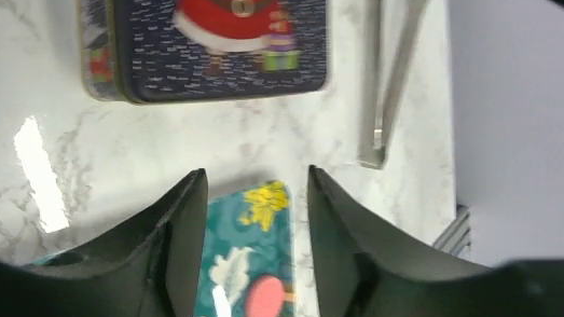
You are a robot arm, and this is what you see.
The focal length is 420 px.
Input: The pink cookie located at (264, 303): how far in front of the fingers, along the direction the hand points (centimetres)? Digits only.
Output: 3.7
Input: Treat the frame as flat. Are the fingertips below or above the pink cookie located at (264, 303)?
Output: above
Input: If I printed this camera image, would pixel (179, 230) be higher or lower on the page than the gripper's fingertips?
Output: lower
